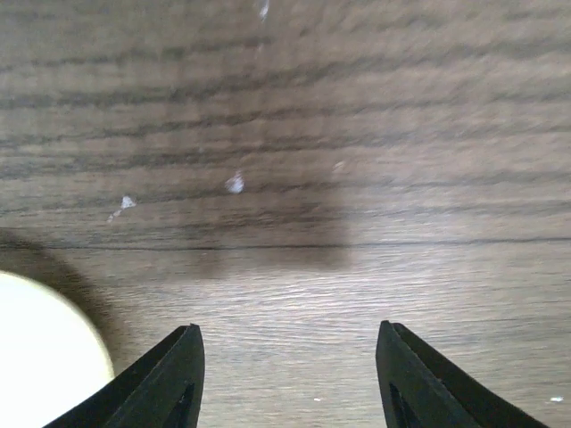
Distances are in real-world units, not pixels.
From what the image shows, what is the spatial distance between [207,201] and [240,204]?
0.010 metres

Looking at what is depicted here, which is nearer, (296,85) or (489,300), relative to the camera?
(296,85)

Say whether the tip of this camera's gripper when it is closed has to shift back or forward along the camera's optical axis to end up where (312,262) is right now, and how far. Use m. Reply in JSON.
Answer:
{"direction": "forward", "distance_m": 0.021}

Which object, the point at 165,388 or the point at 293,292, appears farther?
the point at 293,292

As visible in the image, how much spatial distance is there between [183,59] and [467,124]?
0.083m

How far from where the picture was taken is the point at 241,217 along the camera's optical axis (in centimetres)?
10.9

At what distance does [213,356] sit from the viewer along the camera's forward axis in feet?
0.416

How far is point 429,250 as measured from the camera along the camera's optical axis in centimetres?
11.6

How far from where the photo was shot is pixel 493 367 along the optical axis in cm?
13.5

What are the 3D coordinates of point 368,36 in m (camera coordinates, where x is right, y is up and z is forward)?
(0.021, 0.049, 0.094)

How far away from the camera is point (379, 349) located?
9.3 cm

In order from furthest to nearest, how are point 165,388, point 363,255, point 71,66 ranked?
1. point 363,255
2. point 71,66
3. point 165,388

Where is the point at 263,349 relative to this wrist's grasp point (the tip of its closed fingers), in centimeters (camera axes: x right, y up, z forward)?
(-1.0, -1.4, 3.2)

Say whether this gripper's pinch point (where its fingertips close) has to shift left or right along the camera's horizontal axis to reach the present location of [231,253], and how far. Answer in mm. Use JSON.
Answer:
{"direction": "left", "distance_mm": 19}

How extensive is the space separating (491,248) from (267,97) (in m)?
0.088

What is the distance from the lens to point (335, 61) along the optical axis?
0.313 feet

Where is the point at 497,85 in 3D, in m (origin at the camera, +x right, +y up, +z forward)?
(0.060, 0.038, 0.099)

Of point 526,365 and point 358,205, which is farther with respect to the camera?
point 526,365

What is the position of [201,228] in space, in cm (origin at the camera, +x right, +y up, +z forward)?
(-2.8, -0.4, 11.0)

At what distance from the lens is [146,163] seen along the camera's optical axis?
102mm

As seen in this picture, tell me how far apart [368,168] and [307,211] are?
0.023m

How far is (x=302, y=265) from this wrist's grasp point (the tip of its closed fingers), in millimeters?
28

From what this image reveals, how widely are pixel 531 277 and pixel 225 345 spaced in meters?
0.111

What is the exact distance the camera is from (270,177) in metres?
0.106

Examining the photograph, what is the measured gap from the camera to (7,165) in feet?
0.331

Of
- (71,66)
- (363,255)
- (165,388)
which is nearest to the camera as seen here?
(165,388)

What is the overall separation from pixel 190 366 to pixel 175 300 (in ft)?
0.128
